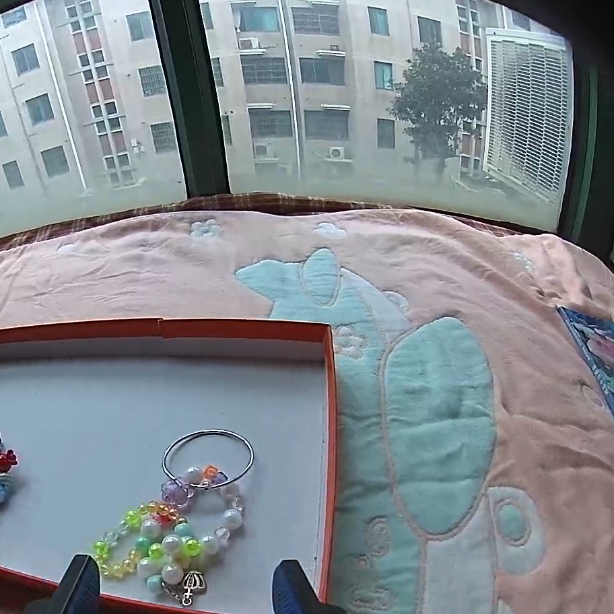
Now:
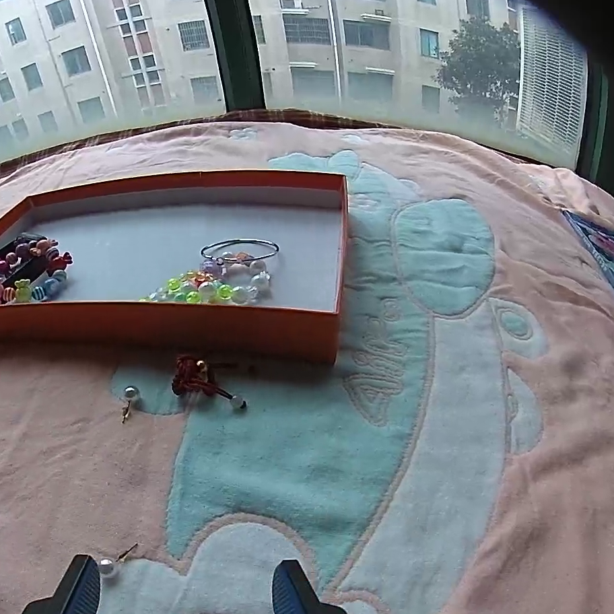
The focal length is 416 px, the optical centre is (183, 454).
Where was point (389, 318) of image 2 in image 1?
[377, 553]
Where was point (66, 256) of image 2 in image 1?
[10, 455]
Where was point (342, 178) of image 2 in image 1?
[325, 325]
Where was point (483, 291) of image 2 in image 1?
[482, 482]
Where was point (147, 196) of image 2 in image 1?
[98, 344]
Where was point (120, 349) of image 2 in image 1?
hidden
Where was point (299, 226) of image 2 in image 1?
[276, 401]
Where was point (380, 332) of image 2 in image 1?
[366, 577]
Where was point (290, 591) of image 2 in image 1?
on the gripper
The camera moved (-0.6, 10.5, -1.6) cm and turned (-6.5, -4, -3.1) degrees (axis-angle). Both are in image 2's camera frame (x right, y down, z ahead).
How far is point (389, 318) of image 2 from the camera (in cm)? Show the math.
Match in image 1: (377, 553)
Lens distortion: too large to triangulate
Depth ~ 19.3 cm
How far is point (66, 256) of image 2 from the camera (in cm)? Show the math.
Match in image 1: (10, 455)
Lens distortion: too large to triangulate
Depth ~ 25.6 cm
